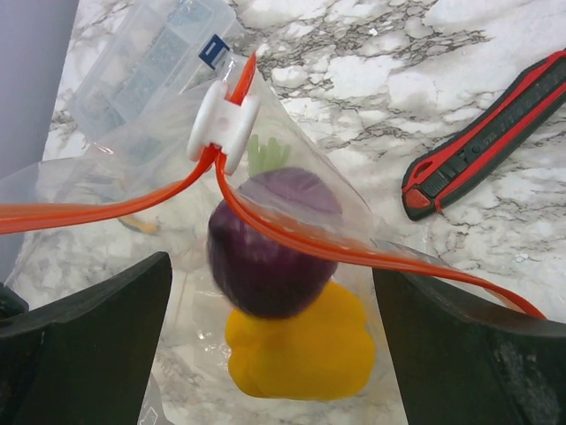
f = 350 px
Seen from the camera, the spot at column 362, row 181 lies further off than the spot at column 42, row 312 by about 19.4 cm.
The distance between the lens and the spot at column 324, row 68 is 31.4 cm.
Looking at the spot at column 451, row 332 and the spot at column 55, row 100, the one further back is the spot at column 55, row 100.
